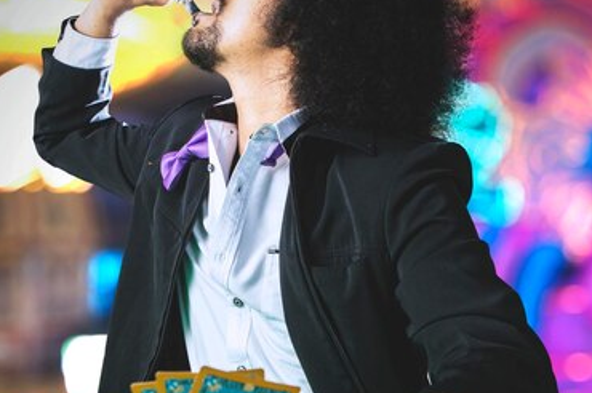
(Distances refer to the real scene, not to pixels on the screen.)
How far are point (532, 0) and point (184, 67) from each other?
1.44 meters

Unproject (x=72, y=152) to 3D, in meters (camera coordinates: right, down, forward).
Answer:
(-0.45, -0.09, 2.00)

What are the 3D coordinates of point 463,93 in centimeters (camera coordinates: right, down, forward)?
(37, -23, 214)

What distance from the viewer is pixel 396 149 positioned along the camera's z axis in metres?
1.51

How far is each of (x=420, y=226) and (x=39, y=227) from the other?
3007 millimetres

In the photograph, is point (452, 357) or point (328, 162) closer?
point (452, 357)

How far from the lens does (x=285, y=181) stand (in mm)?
1651

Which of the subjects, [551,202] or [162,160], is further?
[551,202]

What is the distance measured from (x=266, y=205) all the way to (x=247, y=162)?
0.08m

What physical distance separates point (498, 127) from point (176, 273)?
2.52m

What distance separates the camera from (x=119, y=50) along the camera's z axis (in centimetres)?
402

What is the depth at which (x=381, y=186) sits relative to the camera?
1.45 metres

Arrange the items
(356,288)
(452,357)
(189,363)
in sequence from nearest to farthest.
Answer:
(452,357)
(356,288)
(189,363)

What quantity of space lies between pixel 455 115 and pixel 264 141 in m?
0.65

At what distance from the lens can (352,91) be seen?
5.94ft

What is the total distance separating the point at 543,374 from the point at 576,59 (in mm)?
3098

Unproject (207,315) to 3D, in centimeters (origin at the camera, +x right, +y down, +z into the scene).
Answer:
(-15, 21, 169)

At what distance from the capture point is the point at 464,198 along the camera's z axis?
1434mm

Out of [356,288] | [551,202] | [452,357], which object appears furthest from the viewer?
[551,202]

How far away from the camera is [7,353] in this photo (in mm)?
4031

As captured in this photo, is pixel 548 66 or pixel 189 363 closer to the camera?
pixel 189 363

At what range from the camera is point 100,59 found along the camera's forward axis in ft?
6.45

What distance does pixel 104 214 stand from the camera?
403 centimetres
